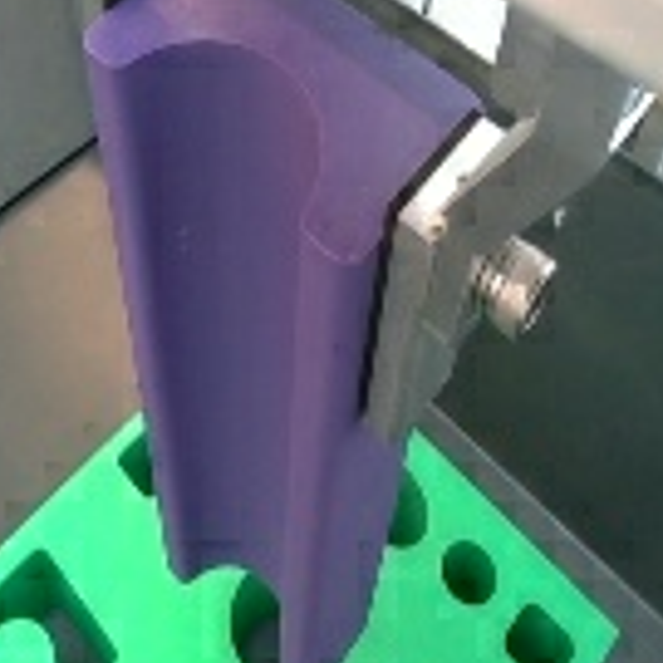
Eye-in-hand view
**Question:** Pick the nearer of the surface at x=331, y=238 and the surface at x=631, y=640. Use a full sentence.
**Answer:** Of the surface at x=331, y=238 and the surface at x=631, y=640, the shallower in depth is the surface at x=331, y=238.

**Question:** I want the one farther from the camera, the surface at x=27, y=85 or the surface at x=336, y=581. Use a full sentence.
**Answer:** Between the surface at x=27, y=85 and the surface at x=336, y=581, the greater distance from the camera belongs to the surface at x=27, y=85.

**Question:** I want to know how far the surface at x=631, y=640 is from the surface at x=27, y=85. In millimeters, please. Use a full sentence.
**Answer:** A string stretched from the surface at x=631, y=640 to the surface at x=27, y=85 would measure 477 mm.

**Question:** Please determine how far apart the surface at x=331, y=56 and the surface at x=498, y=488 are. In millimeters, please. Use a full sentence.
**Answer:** A string stretched from the surface at x=331, y=56 to the surface at x=498, y=488 would measure 360 mm.

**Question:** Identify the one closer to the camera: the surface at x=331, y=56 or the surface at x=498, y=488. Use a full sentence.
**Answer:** The surface at x=331, y=56 and the surface at x=498, y=488 differ in depth, and the closer of them is the surface at x=331, y=56.

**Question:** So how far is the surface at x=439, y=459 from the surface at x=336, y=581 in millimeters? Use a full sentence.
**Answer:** Measured point to point, the surface at x=439, y=459 and the surface at x=336, y=581 are 236 mm apart.

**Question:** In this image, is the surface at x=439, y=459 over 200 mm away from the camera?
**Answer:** Yes.

